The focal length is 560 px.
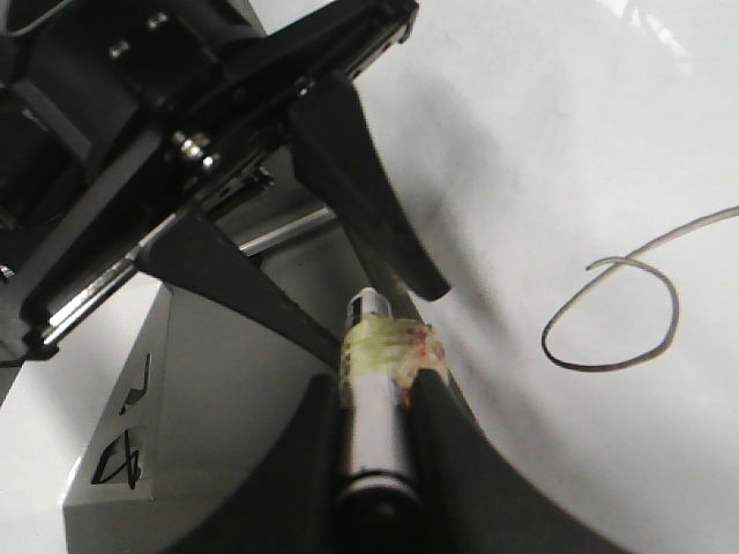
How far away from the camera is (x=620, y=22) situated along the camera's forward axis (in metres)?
0.225

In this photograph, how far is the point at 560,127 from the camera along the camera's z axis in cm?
24.6

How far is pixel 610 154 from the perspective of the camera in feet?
0.744

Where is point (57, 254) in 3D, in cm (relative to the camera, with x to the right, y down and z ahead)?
(-7.8, -0.3, 14.1)

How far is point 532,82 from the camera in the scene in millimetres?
258

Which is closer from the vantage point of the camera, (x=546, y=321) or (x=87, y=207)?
(x=87, y=207)

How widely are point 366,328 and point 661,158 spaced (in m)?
0.144

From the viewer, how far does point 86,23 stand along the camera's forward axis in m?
0.156

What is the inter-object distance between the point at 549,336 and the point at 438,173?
0.358ft

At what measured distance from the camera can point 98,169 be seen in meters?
0.160

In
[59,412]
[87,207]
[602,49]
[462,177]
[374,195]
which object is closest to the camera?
[87,207]

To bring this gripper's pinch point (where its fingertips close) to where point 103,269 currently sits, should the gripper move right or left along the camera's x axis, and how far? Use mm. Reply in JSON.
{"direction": "left", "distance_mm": 77}

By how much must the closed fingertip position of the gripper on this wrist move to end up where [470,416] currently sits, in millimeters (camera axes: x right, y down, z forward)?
(47, 43, 164)

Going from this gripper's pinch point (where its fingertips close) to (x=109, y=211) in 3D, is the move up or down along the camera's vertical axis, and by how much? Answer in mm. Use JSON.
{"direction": "up", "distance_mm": 46}

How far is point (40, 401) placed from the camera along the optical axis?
52.8cm

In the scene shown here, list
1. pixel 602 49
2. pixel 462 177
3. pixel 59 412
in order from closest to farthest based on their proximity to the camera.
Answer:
pixel 602 49, pixel 462 177, pixel 59 412

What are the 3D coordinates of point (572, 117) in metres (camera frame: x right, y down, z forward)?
(0.084, -0.063, 0.241)

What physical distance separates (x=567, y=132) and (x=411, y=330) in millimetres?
152

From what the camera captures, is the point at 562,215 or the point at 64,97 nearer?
the point at 64,97

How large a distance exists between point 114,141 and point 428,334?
0.099 m

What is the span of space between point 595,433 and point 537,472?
0.036 meters

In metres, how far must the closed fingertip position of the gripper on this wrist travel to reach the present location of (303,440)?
0.033

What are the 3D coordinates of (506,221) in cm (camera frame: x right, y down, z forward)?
(6.3, -2.1, 26.9)

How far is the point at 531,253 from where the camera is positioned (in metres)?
0.257

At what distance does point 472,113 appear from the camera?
0.288 metres

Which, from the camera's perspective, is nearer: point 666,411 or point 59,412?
point 666,411

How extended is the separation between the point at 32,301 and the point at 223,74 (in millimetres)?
77
